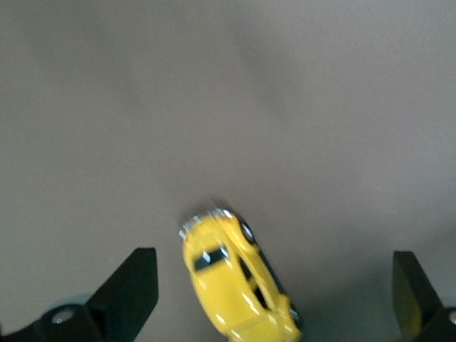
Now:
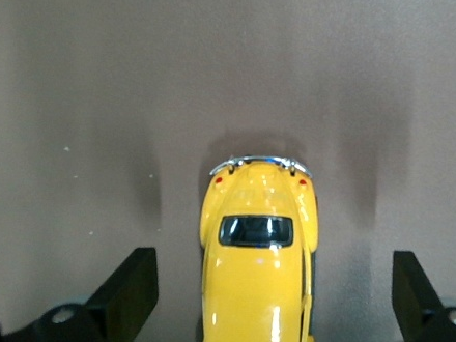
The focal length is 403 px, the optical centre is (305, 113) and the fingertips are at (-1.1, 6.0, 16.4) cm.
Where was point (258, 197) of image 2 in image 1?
[208, 238]
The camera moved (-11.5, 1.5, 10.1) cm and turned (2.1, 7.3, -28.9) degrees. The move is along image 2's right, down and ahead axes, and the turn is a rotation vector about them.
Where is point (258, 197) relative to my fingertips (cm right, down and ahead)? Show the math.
Match in image 1: (208, 238)
Lens distortion: small
With the camera's turn undone = (208, 238) rotated by (-2.1, -7.3, 28.9) degrees = (96, 181)
Parallax in x = 96 − 258 = -162 px
Pixels from centre = 96 − 305 = -209 px
Depth = (focal length × move right − pixels from centre × move ahead) / parallax = (403 × (-11.5) − (-209) × 10.1) / (-162) = (-4634.5 − (-2110.9)) / (-162) = -2523.6 / (-162) = 15.6 cm
Right of the camera = (x − centre x) × depth / focal length = (258 − 305) × 15.6 / 403 = -1.8 cm
Down from the camera = (y − centre y) × depth / focal length = (197 − 113) × 15.6 / 403 = 3.3 cm
Offset = (right, down, depth) − fingertips = (-1.8, 3.3, 15.6) − (-1.1, 6.0, 16.4) = (-0.7, -2.7, -0.8) cm
Between the fingers? no
